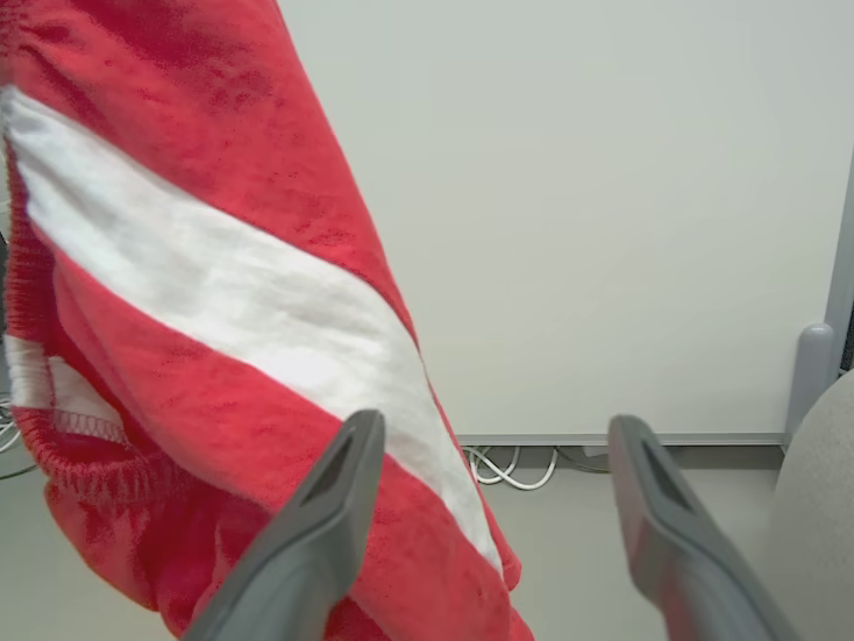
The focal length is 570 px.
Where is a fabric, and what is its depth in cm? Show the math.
Pixel: (212, 333)
Edge pixels: (23, 434), (391, 275)
Apparent span = √((391 - 23)² + (434 - 275)²) = 401 px
True span ≈ 9.0 cm
Depth = focal length × true span / apparent span = 570 × 9.0 / 401 = 12.8 cm
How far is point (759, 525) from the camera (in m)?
0.742
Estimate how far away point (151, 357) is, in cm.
11.2
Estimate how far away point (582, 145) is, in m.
0.613
